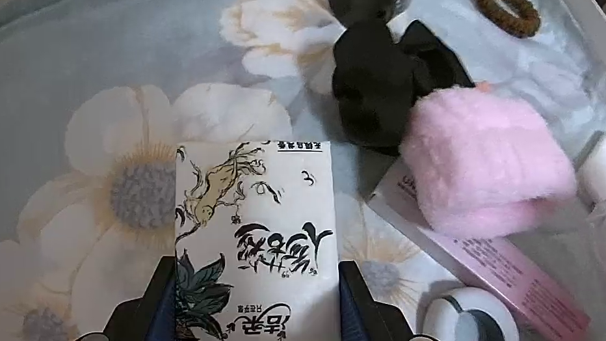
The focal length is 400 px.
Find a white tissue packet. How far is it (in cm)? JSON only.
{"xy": [257, 239], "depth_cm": 11.0}
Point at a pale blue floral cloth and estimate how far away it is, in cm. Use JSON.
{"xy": [13, 174], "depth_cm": 16.9}
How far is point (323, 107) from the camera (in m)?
0.188
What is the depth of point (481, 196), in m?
0.137
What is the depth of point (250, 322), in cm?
10.4
